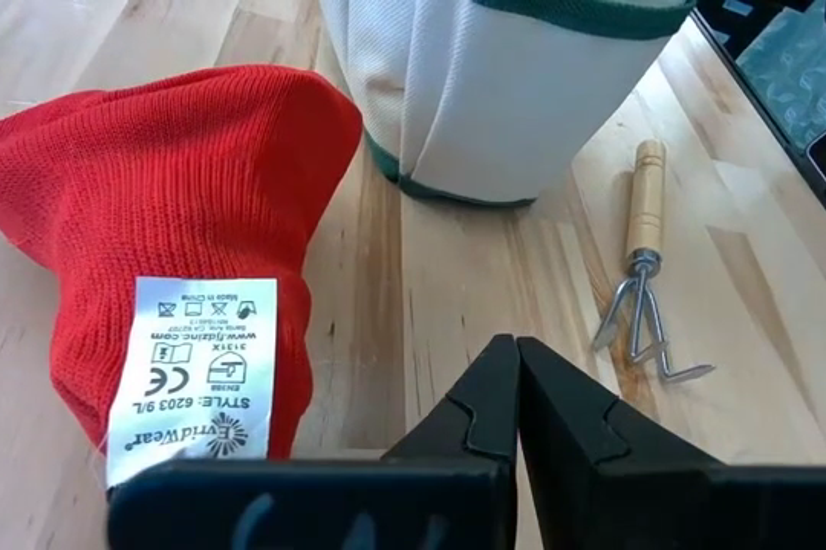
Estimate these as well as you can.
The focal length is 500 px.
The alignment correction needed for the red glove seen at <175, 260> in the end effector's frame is 7 centimetres left and 2 centimetres up.
